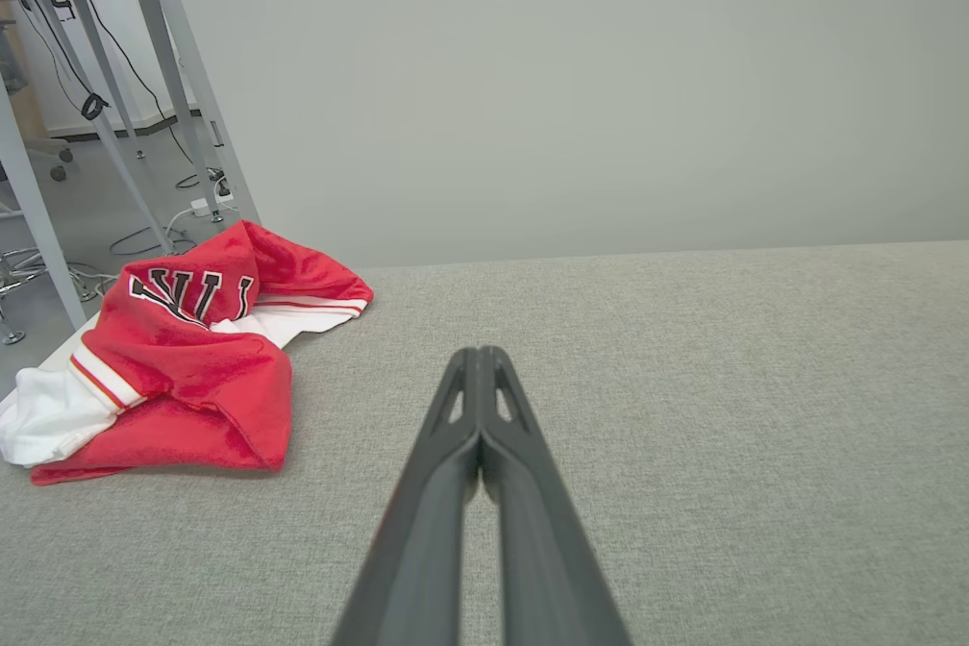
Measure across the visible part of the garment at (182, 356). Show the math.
Physical size ≈ 20.3 cm
Endpoints: (122, 469), (255, 224)
Size in the image = √((255 − 122)² + (469 − 224)²) = 279 px
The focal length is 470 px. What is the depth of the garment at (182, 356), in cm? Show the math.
Depth = focal length × physical size / size in the image = 470 × 20.3 / 279 = 34.2 cm
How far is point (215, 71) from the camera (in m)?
0.601
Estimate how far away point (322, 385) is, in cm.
33.1
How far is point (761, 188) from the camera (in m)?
0.618
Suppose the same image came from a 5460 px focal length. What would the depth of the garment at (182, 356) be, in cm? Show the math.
Depth = focal length × physical size / size in the image = 5460 × 20.3 / 279 = 397.3 cm
